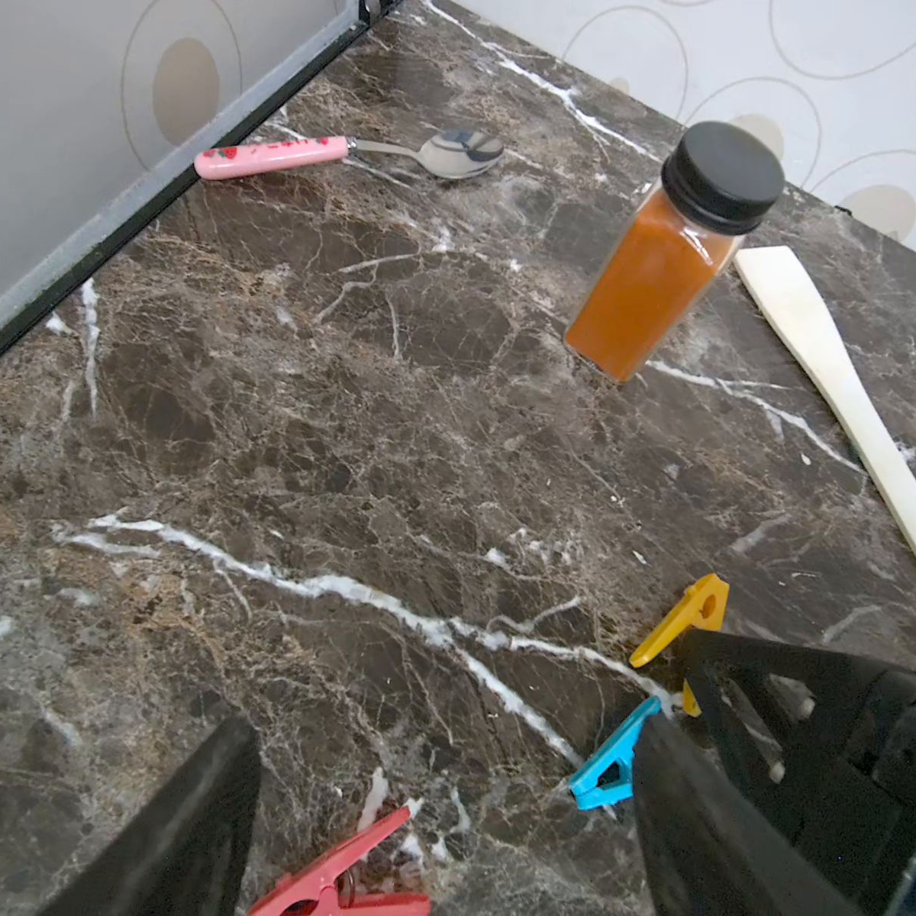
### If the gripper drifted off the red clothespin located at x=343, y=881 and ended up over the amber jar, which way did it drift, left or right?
right

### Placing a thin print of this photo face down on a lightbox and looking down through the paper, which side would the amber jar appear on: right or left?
left

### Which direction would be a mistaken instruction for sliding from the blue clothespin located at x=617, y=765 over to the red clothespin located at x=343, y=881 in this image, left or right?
right

